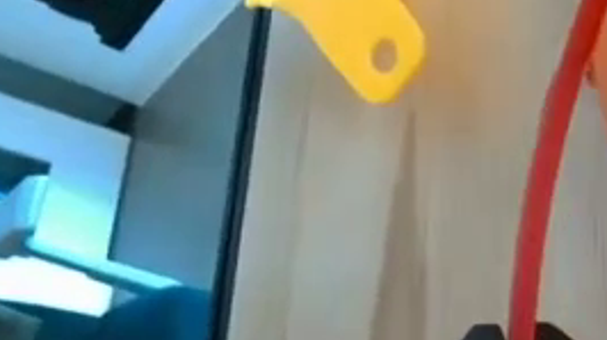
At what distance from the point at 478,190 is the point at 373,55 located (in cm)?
5.4

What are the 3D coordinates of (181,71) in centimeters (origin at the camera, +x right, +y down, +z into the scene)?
(-51.9, -43.1, 352.6)

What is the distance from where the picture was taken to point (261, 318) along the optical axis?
305 millimetres

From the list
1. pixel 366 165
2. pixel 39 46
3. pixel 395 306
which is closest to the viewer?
pixel 395 306

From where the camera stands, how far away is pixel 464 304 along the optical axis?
0.202 meters

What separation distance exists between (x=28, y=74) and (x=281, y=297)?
3.576 meters

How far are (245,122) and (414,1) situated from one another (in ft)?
0.442

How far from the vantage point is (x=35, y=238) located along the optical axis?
124.8cm

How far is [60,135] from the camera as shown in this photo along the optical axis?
11.829 ft

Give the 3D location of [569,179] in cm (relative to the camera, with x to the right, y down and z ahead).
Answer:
(6.8, 0.2, 18.1)

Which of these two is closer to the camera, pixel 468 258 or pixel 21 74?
pixel 468 258

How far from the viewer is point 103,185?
3599mm

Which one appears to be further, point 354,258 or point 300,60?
point 300,60

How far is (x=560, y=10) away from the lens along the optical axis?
0.672ft

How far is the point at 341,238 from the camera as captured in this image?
27.0 cm

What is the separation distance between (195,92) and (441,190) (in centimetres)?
310.0

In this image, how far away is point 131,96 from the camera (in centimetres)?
374.2

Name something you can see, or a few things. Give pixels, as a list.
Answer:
- thin red handle (573, 87)
